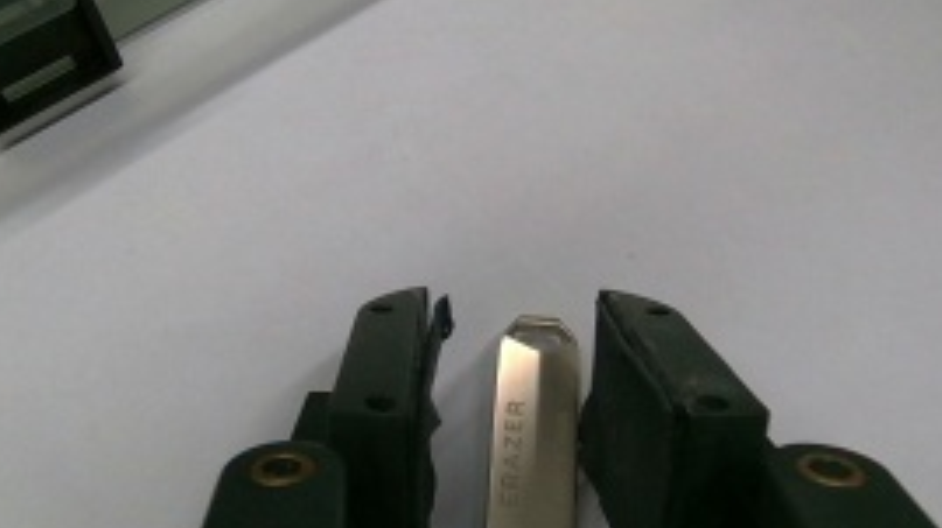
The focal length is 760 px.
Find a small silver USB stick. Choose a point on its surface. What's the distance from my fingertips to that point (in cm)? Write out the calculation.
Where the fingertips would meet: at (530, 370), depth: about 11.2 cm
Small silver USB stick: at (530, 452), depth: about 10.7 cm
Ahead = object depth - fingertip depth = 10.7 - 11.2 = -0.5 cm
Right of the fingertips: about 0.0 cm
Down from the fingertips: about 1.2 cm
Distance = sqrt(ahead^2 + right^2 + down^2) = sqrt((-0.5)^2 + 0.0^2 + 1.2^2) = 1.3 cm
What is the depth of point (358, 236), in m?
0.13
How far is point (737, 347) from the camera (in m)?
0.12
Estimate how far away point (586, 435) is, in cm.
10.0
